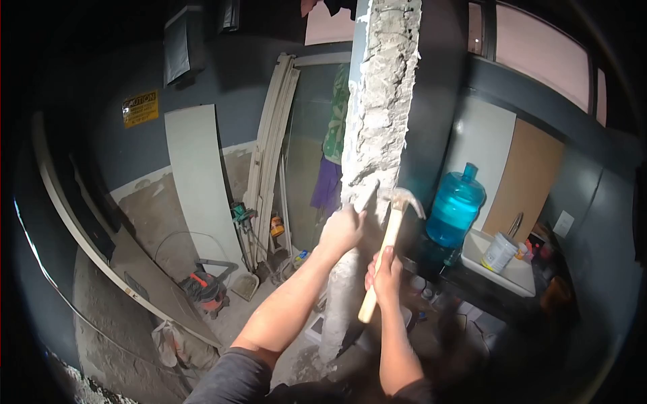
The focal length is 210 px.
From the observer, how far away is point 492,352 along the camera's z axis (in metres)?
1.05

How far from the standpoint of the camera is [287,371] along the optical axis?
1.24m

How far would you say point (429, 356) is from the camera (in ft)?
4.71

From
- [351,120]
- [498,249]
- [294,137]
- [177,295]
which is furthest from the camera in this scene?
[294,137]

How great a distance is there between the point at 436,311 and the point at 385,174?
1627 mm

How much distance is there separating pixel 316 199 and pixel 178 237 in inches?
50.88

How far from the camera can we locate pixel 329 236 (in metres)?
0.42

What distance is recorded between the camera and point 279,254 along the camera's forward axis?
2.38 m

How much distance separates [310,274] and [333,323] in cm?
71.1

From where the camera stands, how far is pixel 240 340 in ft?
0.89

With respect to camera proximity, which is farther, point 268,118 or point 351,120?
point 268,118

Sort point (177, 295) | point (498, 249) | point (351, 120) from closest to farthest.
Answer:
point (351, 120), point (498, 249), point (177, 295)

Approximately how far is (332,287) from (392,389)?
0.49m

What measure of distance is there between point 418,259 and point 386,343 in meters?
0.81

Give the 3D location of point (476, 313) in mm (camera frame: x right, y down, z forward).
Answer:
(1220, 857, 1312)

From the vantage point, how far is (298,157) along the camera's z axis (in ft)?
6.89

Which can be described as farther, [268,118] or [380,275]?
[268,118]

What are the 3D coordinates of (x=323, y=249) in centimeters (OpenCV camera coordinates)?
(-2.1, 6.9, 39.8)

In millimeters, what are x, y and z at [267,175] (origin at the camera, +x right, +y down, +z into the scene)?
(-623, -357, 1846)

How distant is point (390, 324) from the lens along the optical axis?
37.9cm

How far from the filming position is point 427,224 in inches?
43.21

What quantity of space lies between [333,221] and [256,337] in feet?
0.90
